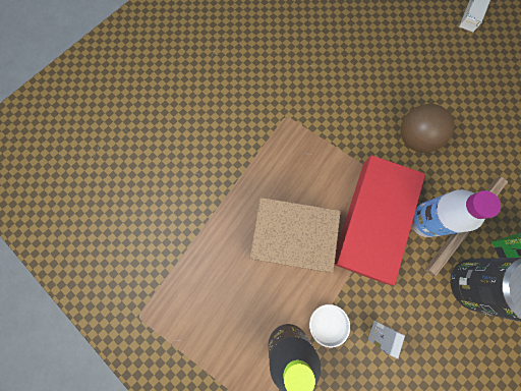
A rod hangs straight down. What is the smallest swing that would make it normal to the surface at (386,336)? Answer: 90 deg
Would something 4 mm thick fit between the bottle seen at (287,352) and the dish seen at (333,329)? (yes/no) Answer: yes
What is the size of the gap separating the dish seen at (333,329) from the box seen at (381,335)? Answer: 31 mm
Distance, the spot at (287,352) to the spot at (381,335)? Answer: 145 mm
